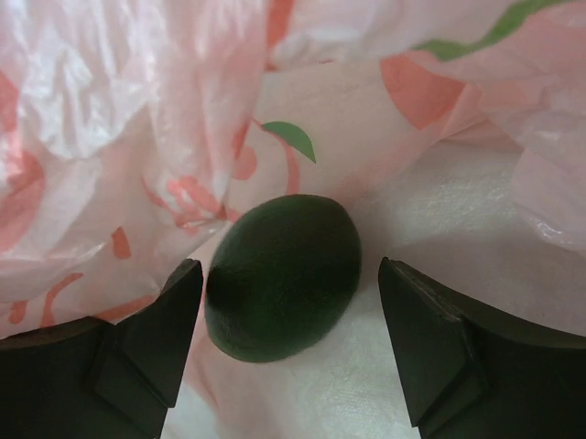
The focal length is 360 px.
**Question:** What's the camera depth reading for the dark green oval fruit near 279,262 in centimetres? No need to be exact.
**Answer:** 13

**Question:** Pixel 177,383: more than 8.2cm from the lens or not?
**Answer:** Yes

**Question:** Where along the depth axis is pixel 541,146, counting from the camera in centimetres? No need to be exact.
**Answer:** 12

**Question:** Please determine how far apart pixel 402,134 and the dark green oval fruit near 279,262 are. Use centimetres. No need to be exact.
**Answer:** 7

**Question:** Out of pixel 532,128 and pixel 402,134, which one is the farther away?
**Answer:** pixel 402,134

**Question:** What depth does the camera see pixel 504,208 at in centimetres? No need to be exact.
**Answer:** 13

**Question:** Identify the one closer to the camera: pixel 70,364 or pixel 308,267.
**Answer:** pixel 70,364

